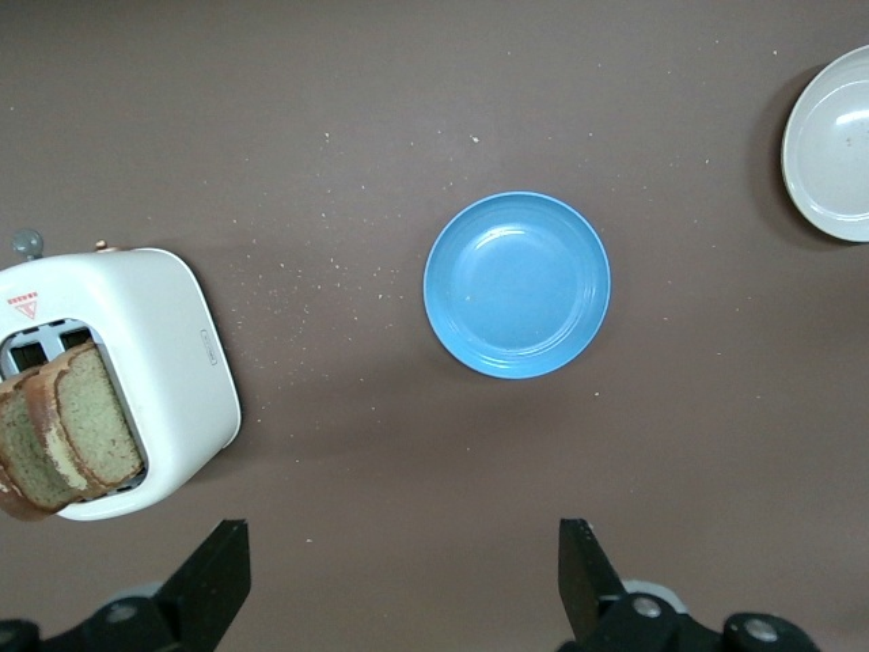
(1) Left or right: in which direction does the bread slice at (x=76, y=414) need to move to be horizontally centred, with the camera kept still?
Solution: right
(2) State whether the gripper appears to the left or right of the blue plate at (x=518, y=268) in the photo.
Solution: left
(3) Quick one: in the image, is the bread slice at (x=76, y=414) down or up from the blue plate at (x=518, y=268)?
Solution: down
